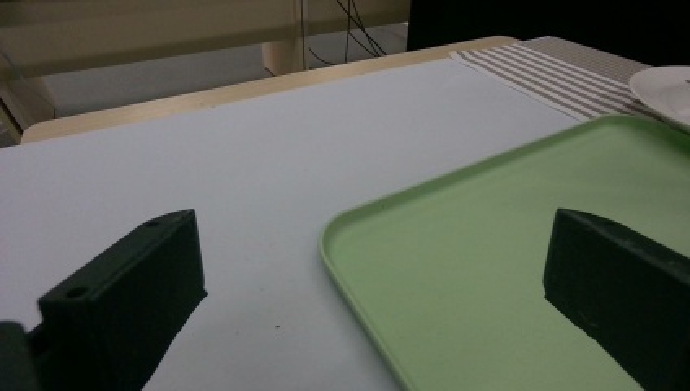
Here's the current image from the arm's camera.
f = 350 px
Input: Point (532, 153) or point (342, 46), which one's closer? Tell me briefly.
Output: Point (532, 153) is closer.
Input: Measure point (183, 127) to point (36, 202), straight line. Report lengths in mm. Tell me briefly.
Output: ~139 mm
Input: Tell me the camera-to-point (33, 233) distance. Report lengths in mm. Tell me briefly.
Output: Around 253 mm.
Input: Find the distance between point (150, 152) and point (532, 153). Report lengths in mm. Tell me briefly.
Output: It's about 360 mm.
